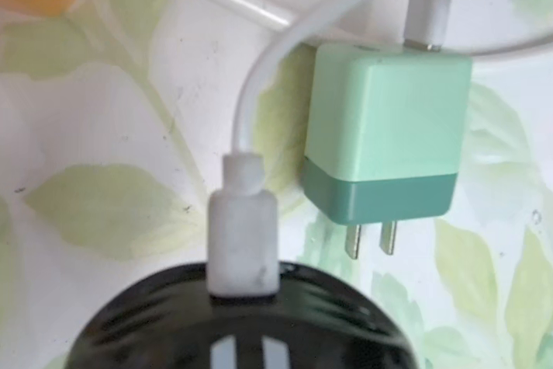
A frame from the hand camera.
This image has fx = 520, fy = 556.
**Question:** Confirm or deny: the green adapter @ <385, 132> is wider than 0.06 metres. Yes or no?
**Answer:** No

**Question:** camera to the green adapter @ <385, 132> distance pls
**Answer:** Maybe 14.3 centimetres.

